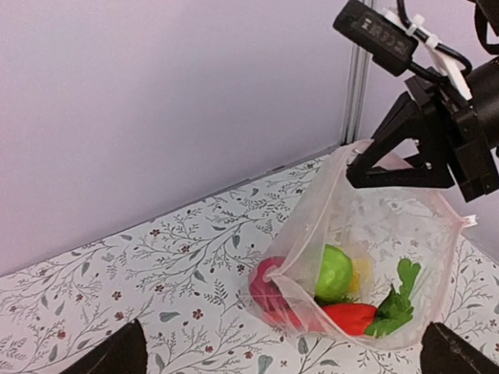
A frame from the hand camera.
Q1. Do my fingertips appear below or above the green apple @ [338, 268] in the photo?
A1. below

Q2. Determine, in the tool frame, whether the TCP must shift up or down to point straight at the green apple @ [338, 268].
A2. down

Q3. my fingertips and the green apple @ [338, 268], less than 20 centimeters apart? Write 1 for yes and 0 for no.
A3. 0

